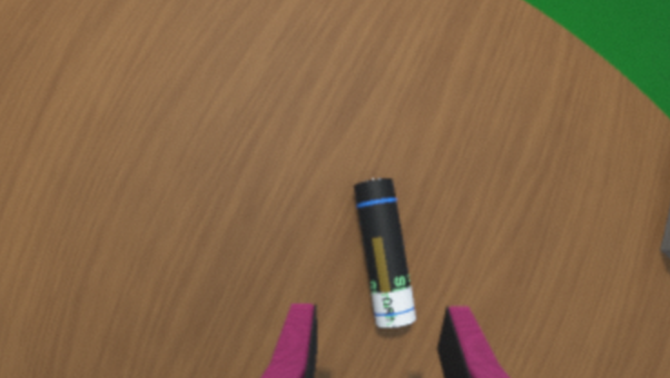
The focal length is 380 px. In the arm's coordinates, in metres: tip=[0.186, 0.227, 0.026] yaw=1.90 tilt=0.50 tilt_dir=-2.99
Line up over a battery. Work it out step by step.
Battery: at (385, 253)
Where the gripper would land: (350, 293)
Offset right in the image: about 0.013 m
Offset up in the image: about 0.020 m
Image right, in the arm's axes = (cos(yaw), sin(yaw)) = (cos(1.90), sin(1.90)) = (-0.323, 0.946)
Image up, in the arm's axes = (-sin(yaw), cos(yaw)) = (-0.946, -0.323)
Move = offset right * image right + offset up * image up = 0.013 * (-0.323, 0.946) + 0.020 * (-0.946, -0.323) = (-0.023, 0.006) m
New position = tip + move = (0.186, 0.227) + (-0.023, 0.006) = (0.163, 0.233) m
Distance to move = sqrt((-0.023)^2 + 0.006^2) = 0.024 m
Lined up to begin with (within 0.02 m)? 0.024 >= 0.02, so no
